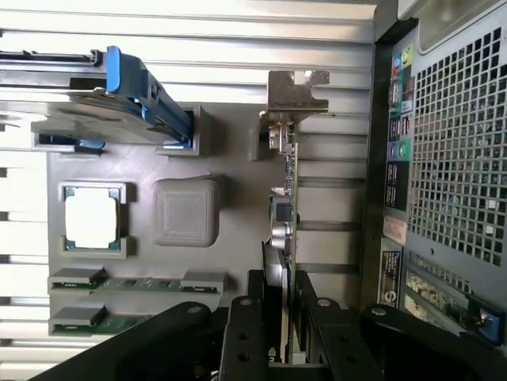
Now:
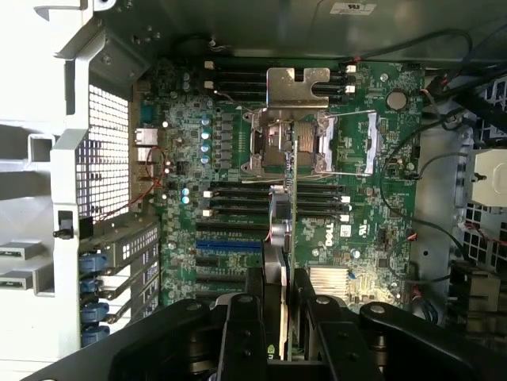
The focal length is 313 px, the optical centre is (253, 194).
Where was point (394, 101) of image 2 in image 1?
out of view
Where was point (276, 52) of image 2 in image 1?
out of view
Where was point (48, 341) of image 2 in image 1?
out of view
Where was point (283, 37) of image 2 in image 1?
out of view
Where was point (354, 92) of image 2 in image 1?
out of view
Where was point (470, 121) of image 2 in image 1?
out of view
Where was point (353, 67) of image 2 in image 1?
out of view
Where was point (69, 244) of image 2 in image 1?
out of view
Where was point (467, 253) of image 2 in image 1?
out of view
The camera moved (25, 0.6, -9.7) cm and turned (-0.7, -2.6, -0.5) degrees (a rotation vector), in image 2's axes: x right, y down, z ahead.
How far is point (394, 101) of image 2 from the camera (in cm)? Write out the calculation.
Same point in image 1: out of view, so can't triangulate
Estimated depth ≈ 32.5 cm
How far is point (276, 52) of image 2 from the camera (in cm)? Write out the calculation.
Same point in image 1: out of view, so can't triangulate
Estimated depth ≈ 32.3 cm
